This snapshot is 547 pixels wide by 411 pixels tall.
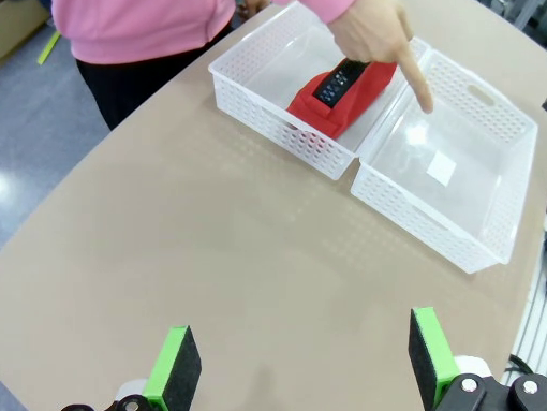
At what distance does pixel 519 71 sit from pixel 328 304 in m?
0.702

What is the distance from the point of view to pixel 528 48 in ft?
2.545

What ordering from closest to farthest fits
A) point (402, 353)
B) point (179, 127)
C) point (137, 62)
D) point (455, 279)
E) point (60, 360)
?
point (60, 360) < point (402, 353) < point (455, 279) < point (179, 127) < point (137, 62)

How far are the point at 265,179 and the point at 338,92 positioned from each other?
5.44 inches

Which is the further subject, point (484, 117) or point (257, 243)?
point (484, 117)

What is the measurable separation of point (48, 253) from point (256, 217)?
0.821 ft

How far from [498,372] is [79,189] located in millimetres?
572

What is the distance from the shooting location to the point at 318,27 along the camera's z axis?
0.638m

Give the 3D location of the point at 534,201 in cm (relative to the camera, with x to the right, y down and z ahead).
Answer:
(43.1, -1.1, 54.2)

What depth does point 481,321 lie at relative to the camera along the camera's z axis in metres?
0.434

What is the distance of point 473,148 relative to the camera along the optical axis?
56.4 cm

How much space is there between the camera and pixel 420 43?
556 millimetres

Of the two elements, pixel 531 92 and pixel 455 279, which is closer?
pixel 455 279

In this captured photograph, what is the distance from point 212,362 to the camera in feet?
1.222

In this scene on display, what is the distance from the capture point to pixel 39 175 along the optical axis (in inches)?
55.65

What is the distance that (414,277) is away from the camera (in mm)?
450

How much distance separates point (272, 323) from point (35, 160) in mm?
1488

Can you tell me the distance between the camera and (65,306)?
1.220 feet

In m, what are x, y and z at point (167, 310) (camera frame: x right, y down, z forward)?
(-0.111, 0.111, 0.390)

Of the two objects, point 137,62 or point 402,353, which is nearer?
point 402,353

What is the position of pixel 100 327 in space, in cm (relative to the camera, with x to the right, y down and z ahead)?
(-18.3, 12.8, 36.9)

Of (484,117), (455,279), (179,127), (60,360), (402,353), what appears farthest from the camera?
(484,117)

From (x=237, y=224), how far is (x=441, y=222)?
9.13 inches
